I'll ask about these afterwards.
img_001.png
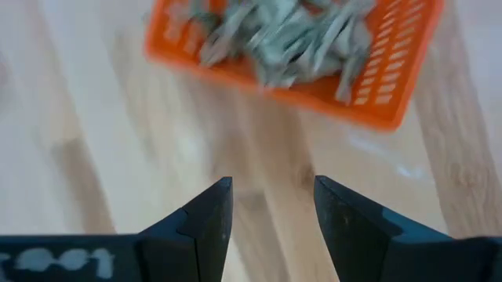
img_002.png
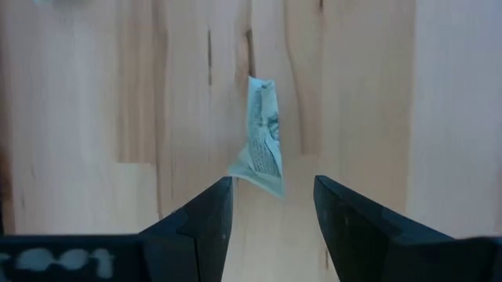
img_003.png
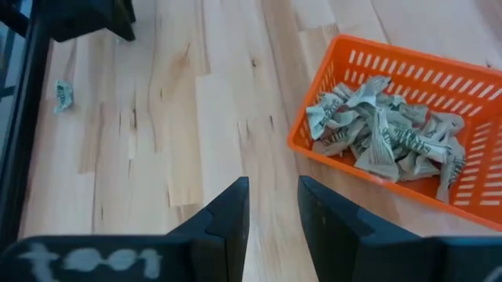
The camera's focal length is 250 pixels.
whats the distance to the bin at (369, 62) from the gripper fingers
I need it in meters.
Approximately 0.175 meters
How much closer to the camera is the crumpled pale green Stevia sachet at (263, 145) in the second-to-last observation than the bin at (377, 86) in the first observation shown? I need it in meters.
0.048 meters
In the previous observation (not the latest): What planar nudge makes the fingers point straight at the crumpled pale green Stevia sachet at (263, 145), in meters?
Left by 0.005 meters, then up by 0.014 meters
